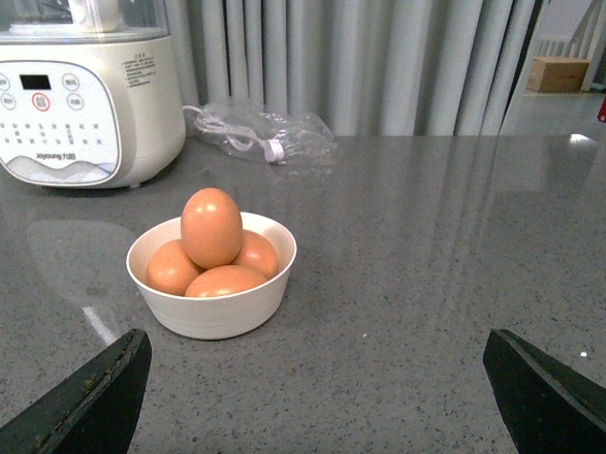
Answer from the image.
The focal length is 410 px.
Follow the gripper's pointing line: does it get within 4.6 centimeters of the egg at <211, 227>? no
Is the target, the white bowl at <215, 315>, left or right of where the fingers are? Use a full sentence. In this image, the white bowl at <215, 315> sits on the gripper's left.
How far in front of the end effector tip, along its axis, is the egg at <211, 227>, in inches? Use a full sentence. The along-axis distance from the fingertips to the egg at <211, 227> works out to 6.4 inches.
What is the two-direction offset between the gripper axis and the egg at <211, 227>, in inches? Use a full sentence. To line the gripper up with the egg at <211, 227> in its own frame, it should move 2.0 inches left and 2.1 inches down.
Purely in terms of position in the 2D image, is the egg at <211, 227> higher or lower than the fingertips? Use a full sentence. The egg at <211, 227> is higher in the 2D image.
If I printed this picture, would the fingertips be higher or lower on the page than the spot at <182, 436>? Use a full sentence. In the picture, the fingertips appear higher than the spot at <182, 436>.
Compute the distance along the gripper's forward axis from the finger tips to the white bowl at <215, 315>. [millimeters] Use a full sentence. Along where the gripper points, the separation between its tips and the white bowl at <215, 315> is 121 millimeters.
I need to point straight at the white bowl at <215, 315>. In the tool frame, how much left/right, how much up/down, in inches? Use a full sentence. Aligning the claw with the white bowl at <215, 315> in the end effector's frame takes 1.8 inches left and 3.6 inches down.
